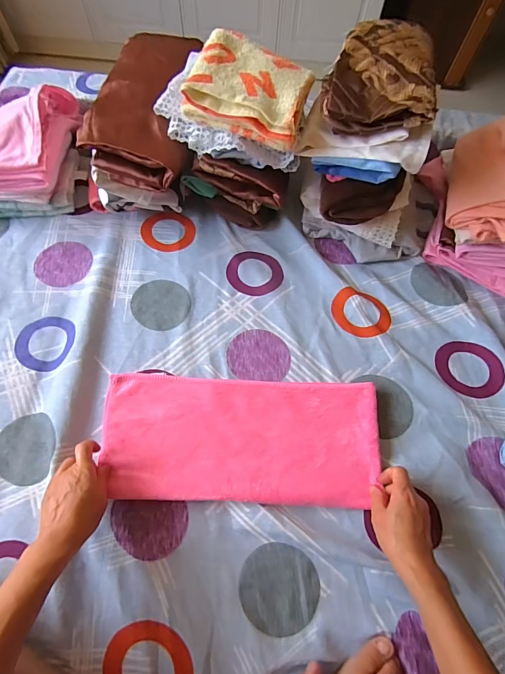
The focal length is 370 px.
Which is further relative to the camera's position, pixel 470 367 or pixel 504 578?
pixel 470 367

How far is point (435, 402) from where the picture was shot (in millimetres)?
531

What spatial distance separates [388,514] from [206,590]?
0.229 m

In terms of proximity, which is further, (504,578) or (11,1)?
(11,1)

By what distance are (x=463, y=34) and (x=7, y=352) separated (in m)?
1.701

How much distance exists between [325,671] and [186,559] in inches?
7.47

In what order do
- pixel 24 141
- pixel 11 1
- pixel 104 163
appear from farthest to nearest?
pixel 11 1
pixel 24 141
pixel 104 163

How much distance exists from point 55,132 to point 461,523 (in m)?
0.851

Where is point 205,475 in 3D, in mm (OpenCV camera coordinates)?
(-59, 175, 468)

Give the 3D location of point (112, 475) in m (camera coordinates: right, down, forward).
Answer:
(-0.177, 0.175, 0.464)

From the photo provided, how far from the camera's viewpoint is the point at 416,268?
0.626m

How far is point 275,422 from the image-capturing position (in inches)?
19.86

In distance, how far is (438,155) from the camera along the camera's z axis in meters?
0.714

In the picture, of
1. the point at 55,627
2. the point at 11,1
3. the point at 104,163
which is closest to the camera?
the point at 55,627

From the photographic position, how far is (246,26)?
1.287m

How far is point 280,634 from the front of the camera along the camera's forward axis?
415 mm

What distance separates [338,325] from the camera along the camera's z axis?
588 mm

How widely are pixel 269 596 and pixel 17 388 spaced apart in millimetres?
432

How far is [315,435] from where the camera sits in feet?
1.651

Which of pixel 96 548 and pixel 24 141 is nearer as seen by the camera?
pixel 96 548

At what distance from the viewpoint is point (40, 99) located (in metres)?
0.606

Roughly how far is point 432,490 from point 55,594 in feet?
1.537

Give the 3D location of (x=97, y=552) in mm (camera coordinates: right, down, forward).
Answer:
(-185, 258, 441)
